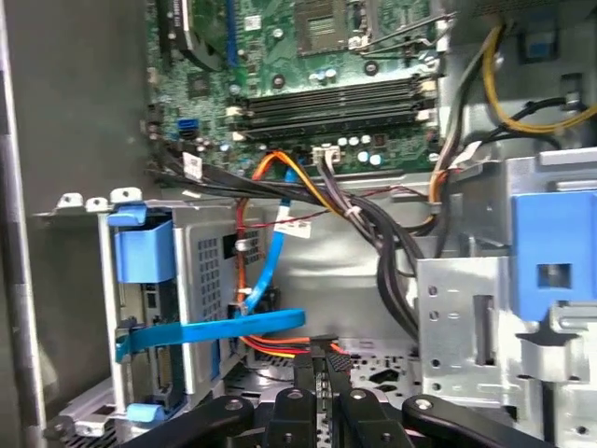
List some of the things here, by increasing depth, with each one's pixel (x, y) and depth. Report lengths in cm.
- blue plastic latch: [555, 247], 12.9 cm
- blue plastic latch: [129, 215], 17.9 cm
- blue plastic latch: [143, 256], 18.3 cm
- blue plastic latch: [136, 413], 18.4 cm
- yellow cable: [488, 65], 24.8 cm
- black RAM slot: [340, 124], 27.3 cm
- green motherboard: [307, 79], 29.8 cm

